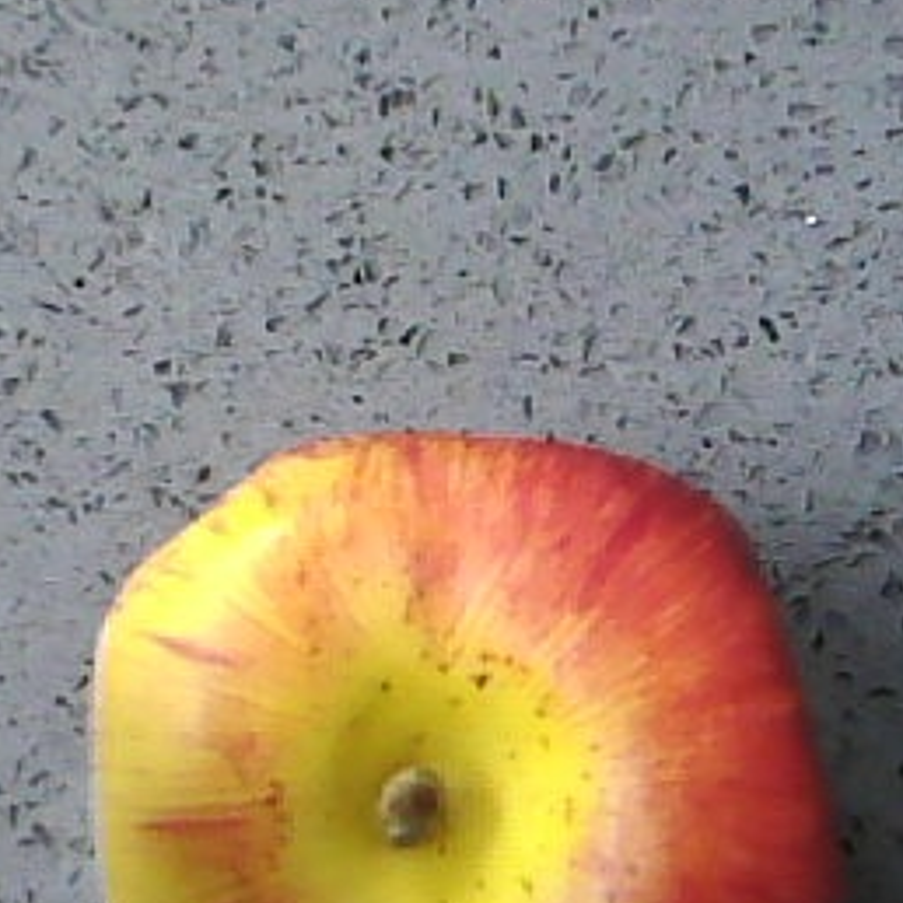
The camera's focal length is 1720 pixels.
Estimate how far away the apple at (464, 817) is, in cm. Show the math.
True size ≈ 5.5 cm
Edges: (99, 817), (831, 817)
Size in the image = 831 - 99 = 732 px
Depth = focal length * true size / size in the image = 1720 * 5.5 / 732 = 12.9 cm
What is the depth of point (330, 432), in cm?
19.7
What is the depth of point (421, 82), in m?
0.206
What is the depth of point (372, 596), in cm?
13.1
